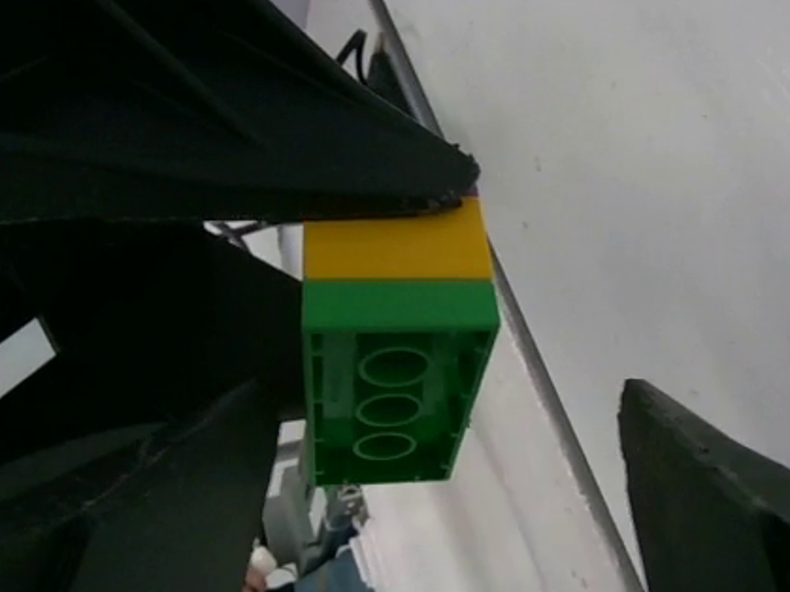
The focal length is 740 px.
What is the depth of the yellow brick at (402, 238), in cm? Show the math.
Actual size ~ 3.0 cm
Opposite edges: (304, 240), (485, 238)
Apparent size = sqrt((485 - 304)**2 + (240 - 238)**2) = 181 px
Distance from the camera = focal length * actual size / apparent size = 740 * 3.0 / 181 = 12.3 cm
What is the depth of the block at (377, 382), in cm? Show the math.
Actual size ~ 3.0 cm
Opposite edges: (308, 383), (480, 381)
Apparent size = sqrt((480 - 308)**2 + (383 - 381)**2) = 172 px
Distance from the camera = focal length * actual size / apparent size = 740 * 3.0 / 172 = 12.9 cm
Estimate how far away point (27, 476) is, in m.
0.157
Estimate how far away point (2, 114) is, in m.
0.119
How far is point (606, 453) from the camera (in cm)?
40.4
